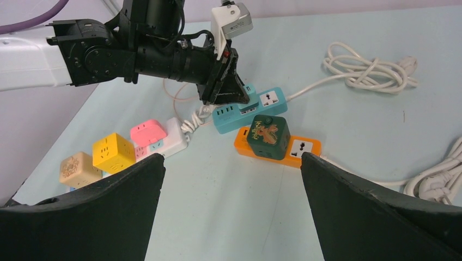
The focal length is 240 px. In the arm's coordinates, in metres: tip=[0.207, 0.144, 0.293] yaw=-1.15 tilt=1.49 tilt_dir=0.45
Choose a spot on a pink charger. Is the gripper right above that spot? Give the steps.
Pink charger: at (148, 132)
Going straight down, the gripper lands at: (290, 238)
Offset right in the image ≈ -0.256 m
Offset up in the image ≈ 0.204 m
Image right, in the arm's axes = (cos(yaw), sin(yaw)) = (cos(-1.15), sin(-1.15)) = (0.408, -0.913)
Image up, in the arm's axes = (-sin(yaw), cos(yaw)) = (0.913, 0.408)
Move = offset right * image right + offset up * image up = -0.256 * (0.408, -0.913) + 0.204 * (0.913, 0.408) = (0.082, 0.317) m
Goal = tip + move = (0.207, 0.144) + (0.082, 0.317) = (0.289, 0.461) m
Distance to move = sqrt(0.082^2 + 0.317^2) = 0.327 m
Lined up (within 0.02 m)? 0.327 >= 0.02, so no
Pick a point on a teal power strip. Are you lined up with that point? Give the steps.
Teal power strip: at (231, 119)
Going straight down, the gripper lands at: (290, 238)
Offset right in the image ≈ -0.086 m
Offset up in the image ≈ 0.230 m
Image right, in the arm's axes = (cos(yaw), sin(yaw)) = (cos(-1.15), sin(-1.15)) = (0.408, -0.913)
Image up, in the arm's axes = (-sin(yaw), cos(yaw)) = (0.913, 0.408)
Move = offset right * image right + offset up * image up = -0.086 * (0.408, -0.913) + 0.230 * (0.913, 0.408) = (0.175, 0.172) m
Goal = tip + move = (0.207, 0.144) + (0.175, 0.172) = (0.382, 0.316) m
Distance to move = sqrt(0.175^2 + 0.172^2) = 0.245 m
Lined up (within 0.02 m)? 0.245 >= 0.02, so no
